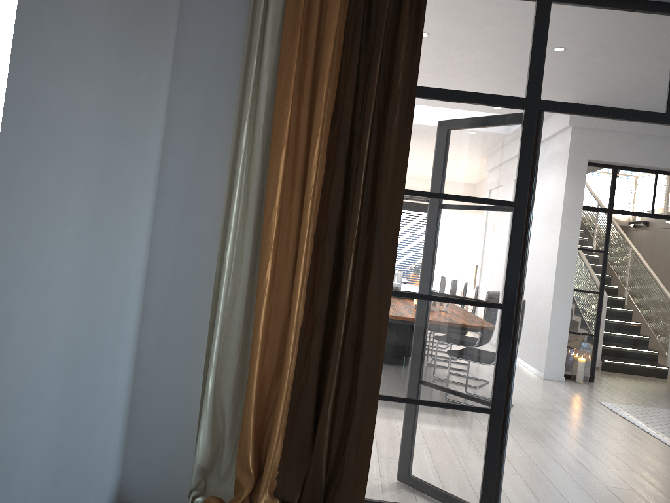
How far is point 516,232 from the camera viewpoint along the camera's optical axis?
9.49ft

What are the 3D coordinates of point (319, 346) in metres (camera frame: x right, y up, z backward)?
(-0.07, -0.49, -2.58)

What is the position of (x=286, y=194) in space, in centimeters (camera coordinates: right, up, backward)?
(-22, 19, -265)

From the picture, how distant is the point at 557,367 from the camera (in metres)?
7.00

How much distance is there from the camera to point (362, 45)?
8.74ft

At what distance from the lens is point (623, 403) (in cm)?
606

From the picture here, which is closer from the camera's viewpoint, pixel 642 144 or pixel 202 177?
pixel 202 177

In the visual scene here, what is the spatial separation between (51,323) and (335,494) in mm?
1367

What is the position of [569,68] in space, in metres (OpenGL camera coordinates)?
(1.18, 0.84, -2.91)

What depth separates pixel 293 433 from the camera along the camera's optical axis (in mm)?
2579

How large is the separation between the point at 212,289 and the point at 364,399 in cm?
86

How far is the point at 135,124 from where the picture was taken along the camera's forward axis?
2385mm

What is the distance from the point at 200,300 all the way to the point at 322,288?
592mm

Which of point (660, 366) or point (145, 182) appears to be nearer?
point (145, 182)

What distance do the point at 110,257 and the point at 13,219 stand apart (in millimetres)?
701

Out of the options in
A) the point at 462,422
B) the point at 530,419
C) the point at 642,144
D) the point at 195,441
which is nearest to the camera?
the point at 195,441

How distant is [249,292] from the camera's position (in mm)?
2652

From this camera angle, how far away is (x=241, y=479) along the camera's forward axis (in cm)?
253

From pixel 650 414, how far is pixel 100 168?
571cm

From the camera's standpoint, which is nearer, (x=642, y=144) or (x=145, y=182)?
(x=145, y=182)

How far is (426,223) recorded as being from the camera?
2916 mm

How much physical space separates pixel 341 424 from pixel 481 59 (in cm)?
189

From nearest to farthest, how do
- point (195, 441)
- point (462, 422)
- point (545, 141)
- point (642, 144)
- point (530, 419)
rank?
point (195, 441) < point (462, 422) < point (530, 419) < point (642, 144) < point (545, 141)
